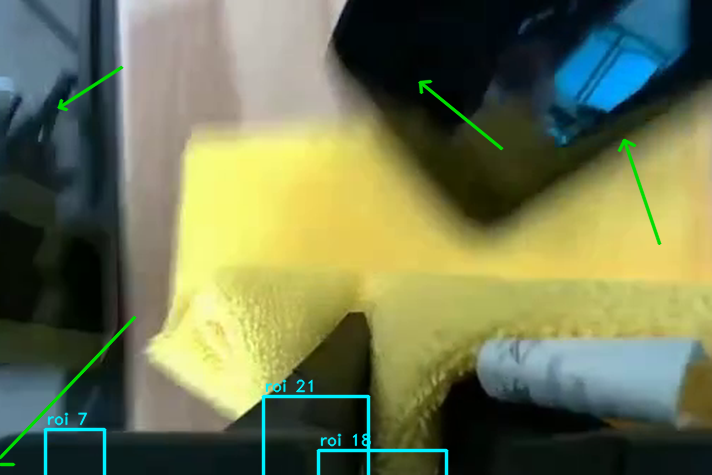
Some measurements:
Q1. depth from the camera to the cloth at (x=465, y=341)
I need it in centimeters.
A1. 7.7 cm

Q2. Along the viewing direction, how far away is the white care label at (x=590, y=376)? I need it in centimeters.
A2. 5.6 cm

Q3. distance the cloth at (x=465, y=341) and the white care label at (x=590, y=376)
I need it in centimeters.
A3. 2.3 cm

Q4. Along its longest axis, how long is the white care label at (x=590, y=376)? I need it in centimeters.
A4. 2.5 cm

